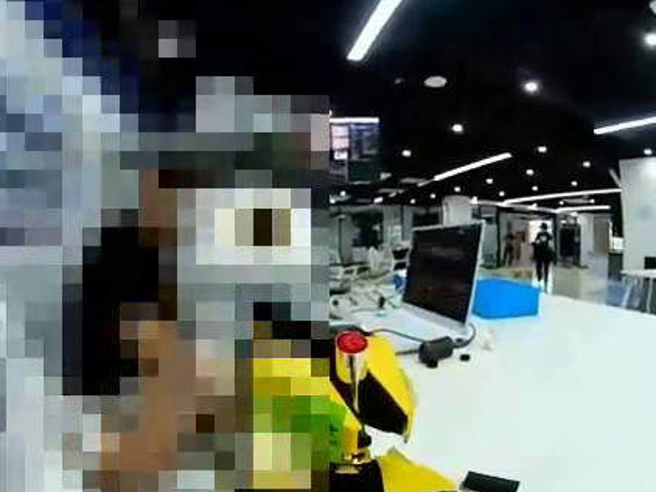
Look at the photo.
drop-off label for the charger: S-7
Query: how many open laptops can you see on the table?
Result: There's one open laptop.
Query: Taking the spot near (492, 484) as the reference, how far behind it is the surface at (537, 226) in depth, in millimeters?
Result: 4500
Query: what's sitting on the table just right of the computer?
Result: a blue box
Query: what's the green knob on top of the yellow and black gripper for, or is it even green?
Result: not green, the knob's top is red
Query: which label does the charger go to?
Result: S-7
